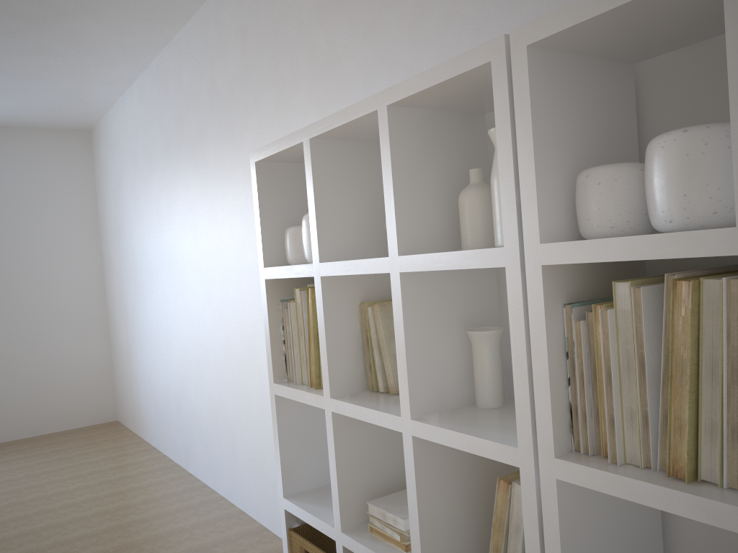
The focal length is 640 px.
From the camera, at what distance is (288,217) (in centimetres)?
229

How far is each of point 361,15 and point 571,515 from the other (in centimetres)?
175

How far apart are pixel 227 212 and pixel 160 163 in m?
1.21

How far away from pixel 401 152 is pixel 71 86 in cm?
397

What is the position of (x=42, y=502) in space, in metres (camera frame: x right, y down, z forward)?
(-2.03, 1.35, 3.99)

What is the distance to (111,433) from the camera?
18.7ft

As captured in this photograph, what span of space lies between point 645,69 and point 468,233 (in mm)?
521

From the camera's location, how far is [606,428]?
118cm

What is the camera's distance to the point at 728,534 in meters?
1.31

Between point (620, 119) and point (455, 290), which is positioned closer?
point (620, 119)

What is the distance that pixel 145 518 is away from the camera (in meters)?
3.60

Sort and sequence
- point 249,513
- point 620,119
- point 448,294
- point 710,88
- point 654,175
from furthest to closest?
1. point 249,513
2. point 448,294
3. point 620,119
4. point 710,88
5. point 654,175

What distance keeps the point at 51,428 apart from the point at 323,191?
5086mm

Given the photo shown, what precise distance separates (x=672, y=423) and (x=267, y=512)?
8.67 ft

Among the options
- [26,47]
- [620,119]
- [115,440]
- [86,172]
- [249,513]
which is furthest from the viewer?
[86,172]

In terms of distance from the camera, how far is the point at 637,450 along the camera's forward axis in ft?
3.71

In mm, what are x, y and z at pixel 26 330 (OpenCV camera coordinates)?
(-3092, 393, 5766)

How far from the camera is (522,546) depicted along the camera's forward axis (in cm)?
151

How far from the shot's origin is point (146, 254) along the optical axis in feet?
15.8

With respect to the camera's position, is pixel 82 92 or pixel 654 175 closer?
pixel 654 175

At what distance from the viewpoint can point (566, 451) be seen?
1.23 meters

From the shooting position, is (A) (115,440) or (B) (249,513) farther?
(A) (115,440)

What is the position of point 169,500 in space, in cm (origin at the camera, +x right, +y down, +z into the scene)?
(-120, 129, 385)
